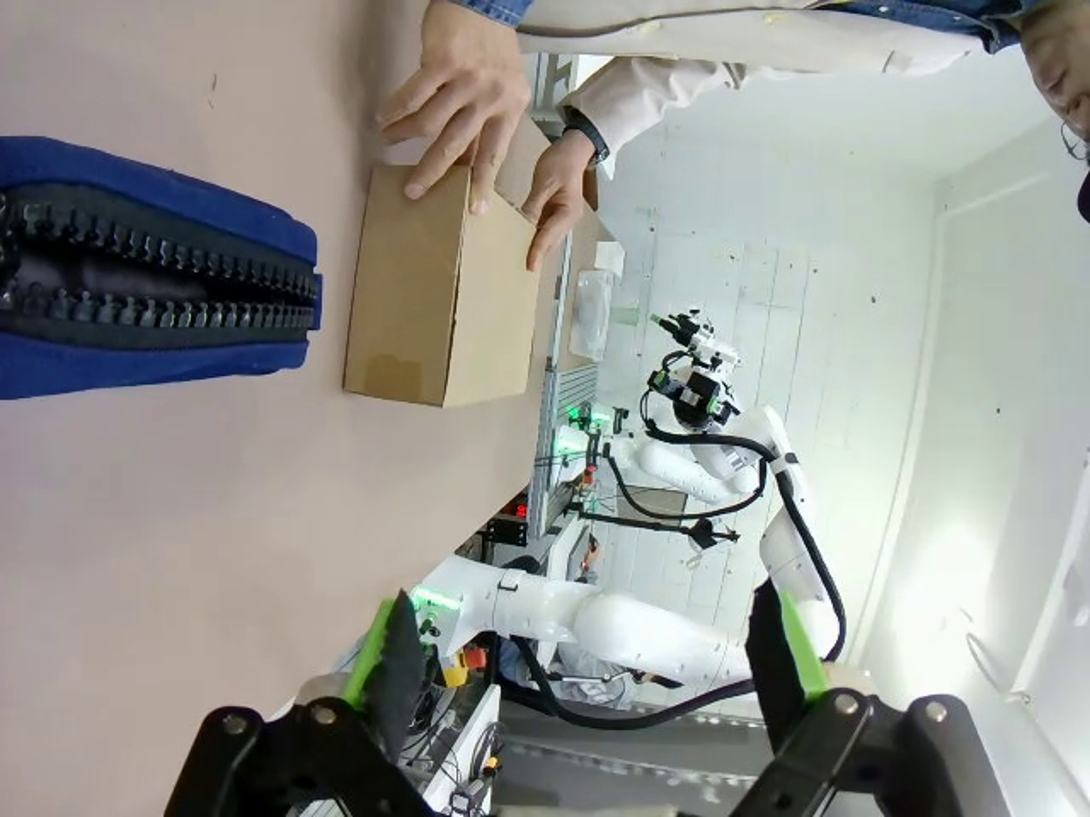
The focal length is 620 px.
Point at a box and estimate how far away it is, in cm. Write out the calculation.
Location: (445, 290)
Edges: (433, 405), (460, 165)
Span in the image = √((460 - 433)² + (405 - 165)²) = 242 px
Physical span ≈ 17.7 cm
Depth = focal length × physical span / span in the image = 620 × 17.7 / 242 = 45.3 cm
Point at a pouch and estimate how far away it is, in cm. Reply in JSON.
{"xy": [145, 262], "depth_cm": 15.4}
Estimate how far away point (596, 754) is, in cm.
332.7
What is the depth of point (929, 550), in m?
2.795
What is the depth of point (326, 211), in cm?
40.1
